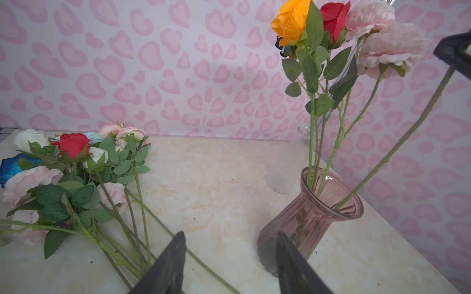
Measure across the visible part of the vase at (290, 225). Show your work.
Real span: about 22.2 cm
Endpoints: (257, 252), (345, 182)
Span in the image = sqrt((345 - 257)^2 + (252 - 182)^2) = 112 px
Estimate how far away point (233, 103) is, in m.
0.670
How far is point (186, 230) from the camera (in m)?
0.369
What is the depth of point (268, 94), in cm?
69.9
